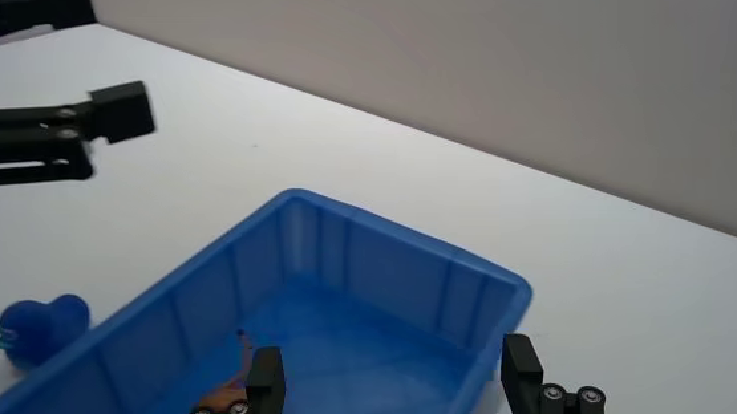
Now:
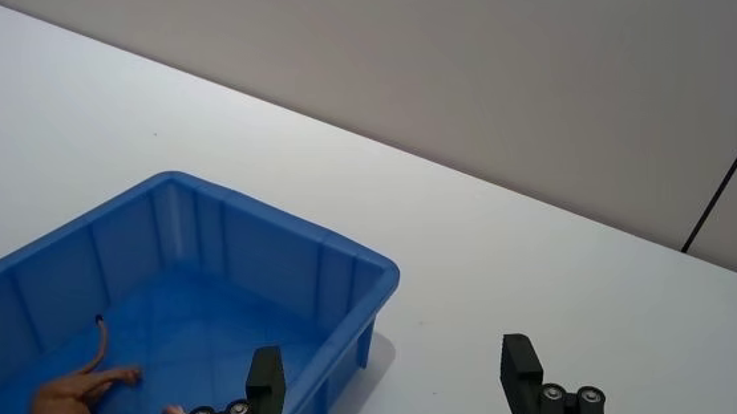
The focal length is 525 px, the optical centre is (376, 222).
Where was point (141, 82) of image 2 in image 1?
[236, 95]
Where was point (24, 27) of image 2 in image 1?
[124, 44]
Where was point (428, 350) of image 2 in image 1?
[551, 365]
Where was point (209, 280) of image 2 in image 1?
[330, 293]
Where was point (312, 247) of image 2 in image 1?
[441, 264]
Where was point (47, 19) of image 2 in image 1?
[141, 35]
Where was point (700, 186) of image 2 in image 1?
out of view
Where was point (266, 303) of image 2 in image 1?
[387, 316]
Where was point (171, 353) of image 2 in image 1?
[305, 367]
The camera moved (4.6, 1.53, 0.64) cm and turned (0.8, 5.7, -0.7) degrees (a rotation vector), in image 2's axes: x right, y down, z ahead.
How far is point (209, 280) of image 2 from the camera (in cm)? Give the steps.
Match in image 1: (330, 293)
Lens distortion: small
With the camera's turn undone = (330, 293) rotated by (-0.8, -5.7, 0.7) degrees = (276, 301)
Shift in x = 276 - 209 = 67 px
Pixels from centre = 276 - 376 = -100 px
Depth = (focal length × move right - pixels from centre × move ahead) / shift = (525 × 4.6 - (-100) × 0.64) / 67 = (2415 - (-64)) / 67 = 2479 / 67 = 37.0 cm
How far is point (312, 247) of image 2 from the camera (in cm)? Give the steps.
Match in image 1: (441, 264)
Lens distortion: small
With the camera's turn undone = (441, 264) rotated by (-0.8, -5.7, 0.7) degrees = (388, 272)
Shift in x = 388 - 312 = 76 px
Pixels from centre = 388 - 376 = 12 px
Depth = (focal length × move right - pixels from centre × move ahead) / shift = (525 × 4.6 - 12 × 0.64) / 76 = (2415 - 7.68) / 76 = 2407.32 / 76 = 31.7 cm
